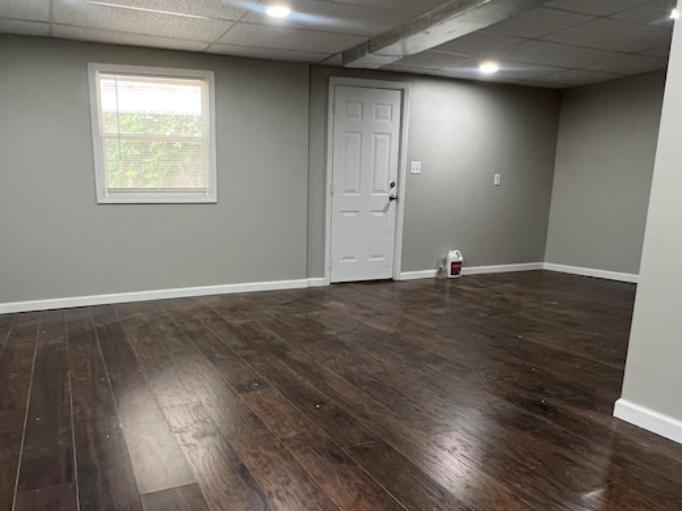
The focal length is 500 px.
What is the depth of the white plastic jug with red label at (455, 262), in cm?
598.8
